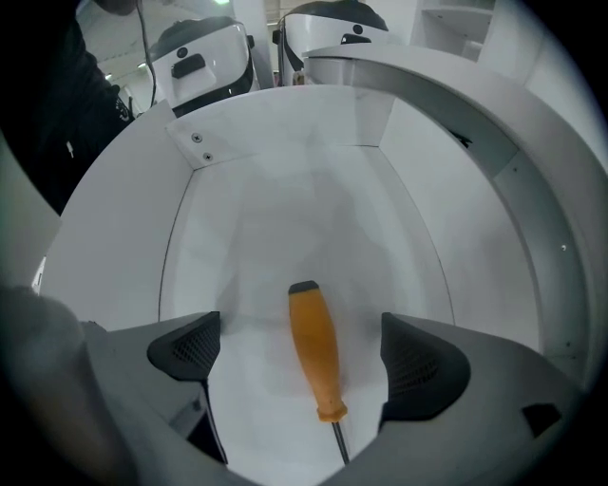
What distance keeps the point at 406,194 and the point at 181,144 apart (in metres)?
0.280

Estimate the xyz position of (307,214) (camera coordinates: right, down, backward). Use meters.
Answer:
(0.005, -0.025, -0.128)

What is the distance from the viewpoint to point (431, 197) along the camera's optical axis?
0.102m

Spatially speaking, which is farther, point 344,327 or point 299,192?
point 299,192

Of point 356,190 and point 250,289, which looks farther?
point 356,190

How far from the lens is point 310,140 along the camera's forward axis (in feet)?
0.504

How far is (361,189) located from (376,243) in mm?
59

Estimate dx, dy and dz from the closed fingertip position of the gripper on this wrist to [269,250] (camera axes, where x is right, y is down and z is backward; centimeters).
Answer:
(-2.1, -4.7, -1.2)

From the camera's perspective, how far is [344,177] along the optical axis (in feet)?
0.465

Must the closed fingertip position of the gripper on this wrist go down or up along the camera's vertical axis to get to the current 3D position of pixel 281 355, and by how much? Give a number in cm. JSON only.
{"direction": "down", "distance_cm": 3.1}

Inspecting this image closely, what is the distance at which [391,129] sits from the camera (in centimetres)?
12.6

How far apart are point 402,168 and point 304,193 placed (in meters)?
0.114

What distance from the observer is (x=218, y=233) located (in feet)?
0.420

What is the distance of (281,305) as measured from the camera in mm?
104

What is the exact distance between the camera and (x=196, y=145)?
14.0cm

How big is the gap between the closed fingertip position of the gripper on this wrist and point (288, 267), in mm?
35

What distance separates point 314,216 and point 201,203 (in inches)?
5.16

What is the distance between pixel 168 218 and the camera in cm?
13.0

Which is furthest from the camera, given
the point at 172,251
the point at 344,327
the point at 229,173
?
the point at 229,173

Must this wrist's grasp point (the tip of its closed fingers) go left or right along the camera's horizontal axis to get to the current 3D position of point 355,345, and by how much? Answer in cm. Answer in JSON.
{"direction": "right", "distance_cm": 4.7}

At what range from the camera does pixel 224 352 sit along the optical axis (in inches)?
3.65

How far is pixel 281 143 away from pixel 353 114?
92 millimetres

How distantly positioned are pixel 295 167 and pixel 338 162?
0.163 feet

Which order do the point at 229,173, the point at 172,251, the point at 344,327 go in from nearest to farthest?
1. the point at 344,327
2. the point at 172,251
3. the point at 229,173

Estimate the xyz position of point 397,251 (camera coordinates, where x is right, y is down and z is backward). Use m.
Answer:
(0.081, 0.007, -0.110)

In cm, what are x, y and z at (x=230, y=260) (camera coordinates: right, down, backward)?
(-6.3, 1.5, -11.7)
